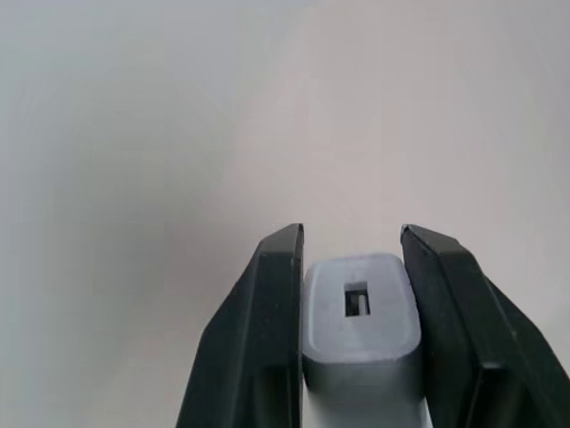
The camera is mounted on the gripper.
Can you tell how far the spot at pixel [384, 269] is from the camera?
roughly 91mm
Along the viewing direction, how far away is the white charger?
roughly 79mm
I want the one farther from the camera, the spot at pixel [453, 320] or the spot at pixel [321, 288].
the spot at pixel [321, 288]
